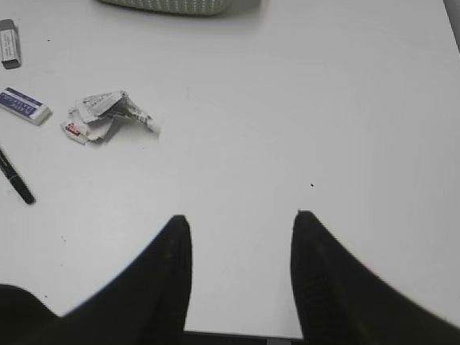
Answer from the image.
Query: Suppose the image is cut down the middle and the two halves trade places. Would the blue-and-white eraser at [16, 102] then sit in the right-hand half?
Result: Yes.
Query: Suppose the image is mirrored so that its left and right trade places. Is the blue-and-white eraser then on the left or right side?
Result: Right.
